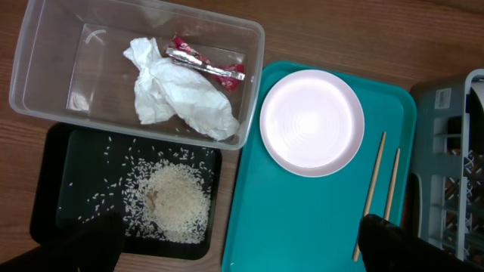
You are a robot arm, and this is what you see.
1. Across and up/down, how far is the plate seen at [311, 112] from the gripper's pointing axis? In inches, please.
Right by 4.8 inches; down by 3.3 inches
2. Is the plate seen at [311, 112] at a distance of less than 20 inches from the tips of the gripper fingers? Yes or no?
Yes
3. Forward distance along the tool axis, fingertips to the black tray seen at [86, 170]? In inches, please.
10.6 inches
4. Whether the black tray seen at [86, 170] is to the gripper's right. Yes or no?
No
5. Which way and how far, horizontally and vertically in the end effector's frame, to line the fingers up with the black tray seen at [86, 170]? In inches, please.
Left by 10.3 inches; down by 6.2 inches
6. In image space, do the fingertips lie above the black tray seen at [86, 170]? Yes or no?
No
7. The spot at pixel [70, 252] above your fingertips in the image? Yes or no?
No
